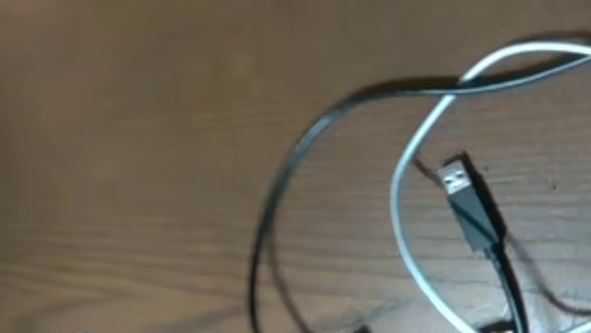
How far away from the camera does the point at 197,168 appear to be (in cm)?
33.8

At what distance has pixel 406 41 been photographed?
26.6 cm

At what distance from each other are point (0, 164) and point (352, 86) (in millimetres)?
264

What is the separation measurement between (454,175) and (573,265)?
0.202 feet

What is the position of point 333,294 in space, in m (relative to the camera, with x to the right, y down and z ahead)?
(0.020, 0.063, 0.297)

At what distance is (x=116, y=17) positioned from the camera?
14.23 inches

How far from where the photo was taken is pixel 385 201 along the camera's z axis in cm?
27.7

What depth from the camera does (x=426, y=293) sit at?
26.9 centimetres

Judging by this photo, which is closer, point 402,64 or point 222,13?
point 402,64

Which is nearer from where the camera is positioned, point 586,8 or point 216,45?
point 586,8

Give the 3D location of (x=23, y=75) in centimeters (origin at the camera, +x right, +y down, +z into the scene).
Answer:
(-16.7, -5.6, 40.9)

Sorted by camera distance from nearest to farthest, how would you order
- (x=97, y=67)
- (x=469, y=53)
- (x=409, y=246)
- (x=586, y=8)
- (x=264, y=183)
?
(x=586, y=8) → (x=469, y=53) → (x=409, y=246) → (x=264, y=183) → (x=97, y=67)

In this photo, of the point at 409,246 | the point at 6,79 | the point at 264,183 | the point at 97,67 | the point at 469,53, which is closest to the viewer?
the point at 469,53

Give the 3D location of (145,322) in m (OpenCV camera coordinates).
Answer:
(-0.086, 0.092, 0.369)

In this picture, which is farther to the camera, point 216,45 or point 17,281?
point 17,281

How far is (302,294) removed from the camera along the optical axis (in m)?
0.307

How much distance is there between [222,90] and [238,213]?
6.4cm

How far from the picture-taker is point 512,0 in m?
0.239

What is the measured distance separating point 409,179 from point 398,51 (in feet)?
0.190

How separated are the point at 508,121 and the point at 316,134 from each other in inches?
3.67

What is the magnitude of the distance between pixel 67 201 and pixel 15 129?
6.2cm

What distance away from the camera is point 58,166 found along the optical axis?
0.398 metres

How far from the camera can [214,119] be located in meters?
0.329
